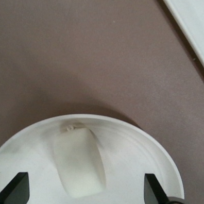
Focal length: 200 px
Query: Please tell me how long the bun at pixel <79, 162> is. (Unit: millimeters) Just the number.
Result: 69
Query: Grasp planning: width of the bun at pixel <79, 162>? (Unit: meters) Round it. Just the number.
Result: 0.04
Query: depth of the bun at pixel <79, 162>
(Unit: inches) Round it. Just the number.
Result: 7
